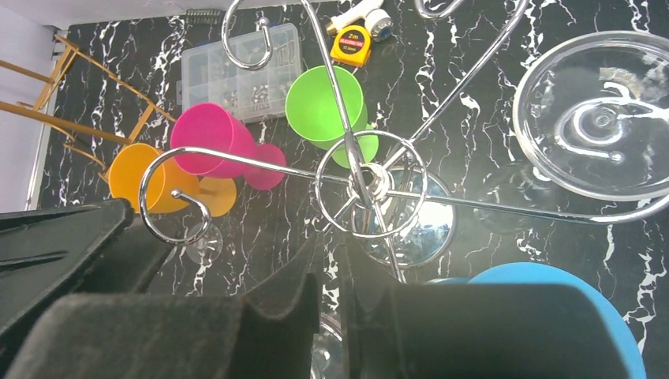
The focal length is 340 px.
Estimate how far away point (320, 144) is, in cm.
36.9
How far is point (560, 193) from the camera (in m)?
0.44
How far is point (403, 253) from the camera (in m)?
0.47
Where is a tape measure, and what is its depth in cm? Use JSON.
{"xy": [349, 51], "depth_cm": 51.7}
